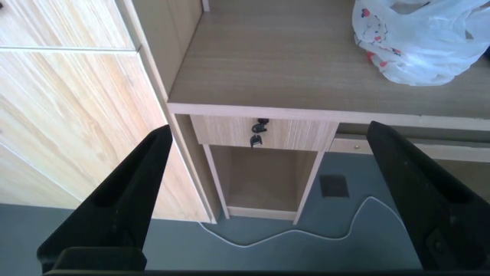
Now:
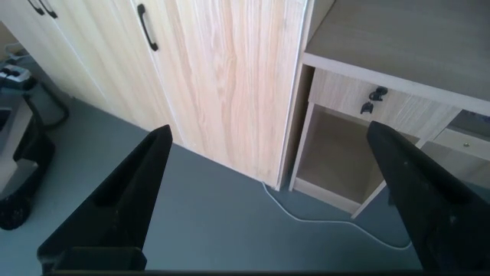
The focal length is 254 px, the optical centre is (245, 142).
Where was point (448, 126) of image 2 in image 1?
[335, 136]
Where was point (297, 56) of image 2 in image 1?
[161, 108]
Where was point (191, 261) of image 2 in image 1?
out of view
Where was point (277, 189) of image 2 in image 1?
[214, 222]
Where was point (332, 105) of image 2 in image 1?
[224, 142]
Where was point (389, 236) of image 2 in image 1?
[331, 229]
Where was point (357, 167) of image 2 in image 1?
[282, 174]
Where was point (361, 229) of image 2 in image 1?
[305, 232]
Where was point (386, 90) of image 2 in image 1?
[267, 120]
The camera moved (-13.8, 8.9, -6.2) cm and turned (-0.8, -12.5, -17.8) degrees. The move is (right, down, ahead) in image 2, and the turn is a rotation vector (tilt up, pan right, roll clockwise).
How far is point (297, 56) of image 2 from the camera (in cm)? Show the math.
Same point in image 1: (161, 108)
Lens distortion: small
With the camera's turn undone = (161, 108) rotated by (0.8, 12.5, 17.8) degrees = (232, 91)
Parallax in x = 232 − 297 = -65 px
Pixels from centre = 232 − 245 = -13 px
Depth = (focal length × move right − pixels from centre × move ahead) ÷ parallax = (254 × (-13.8) − (-13) × (-6.2)) ÷ (-65) = (-3505.2 − 80.6) ÷ (-65) = -3585.8 ÷ (-65) = 55.2 cm
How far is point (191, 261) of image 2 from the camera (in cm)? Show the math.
Same point in image 1: out of view, so can't triangulate
Estimated depth ≈ 99.6 cm
